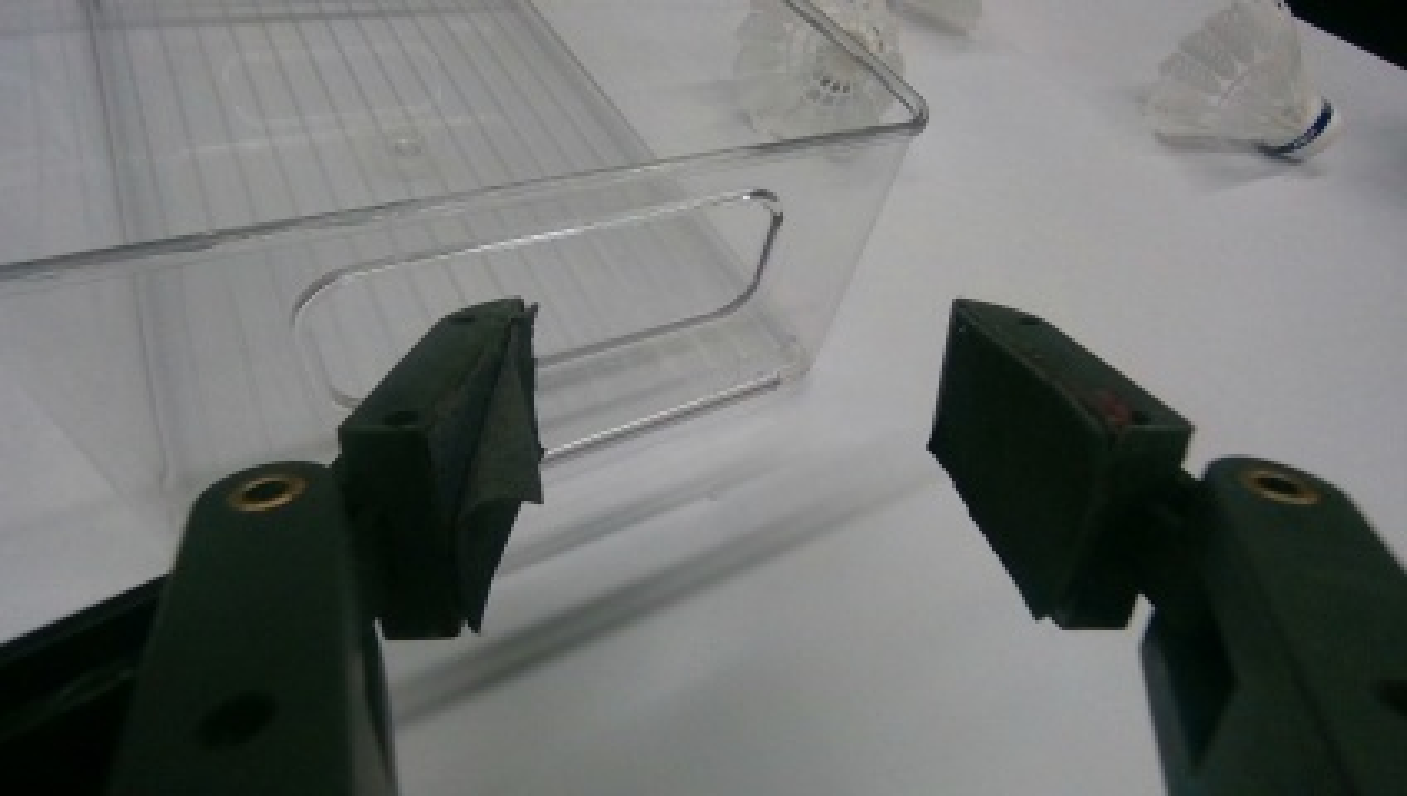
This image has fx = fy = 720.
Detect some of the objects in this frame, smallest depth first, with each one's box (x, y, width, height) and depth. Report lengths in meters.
- clear plastic bin: [0, 0, 926, 551], 0.198 m
- white shuttlecock: [1148, 0, 193, 159], 0.339 m

